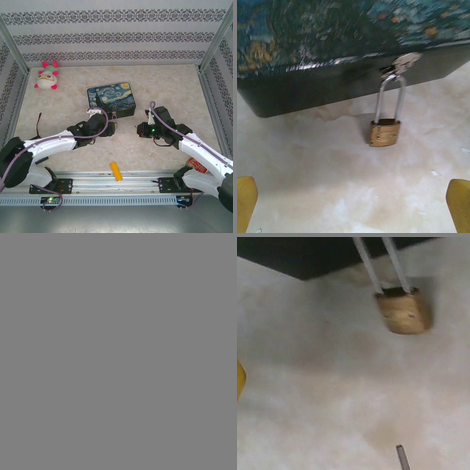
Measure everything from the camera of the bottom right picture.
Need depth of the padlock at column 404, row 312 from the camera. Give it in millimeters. 236mm
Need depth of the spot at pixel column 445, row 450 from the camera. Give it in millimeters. 225mm
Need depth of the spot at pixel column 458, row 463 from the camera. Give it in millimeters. 217mm
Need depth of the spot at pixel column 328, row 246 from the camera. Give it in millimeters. 269mm
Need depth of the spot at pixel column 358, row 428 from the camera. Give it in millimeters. 274mm
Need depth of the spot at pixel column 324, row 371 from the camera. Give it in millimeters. 305mm
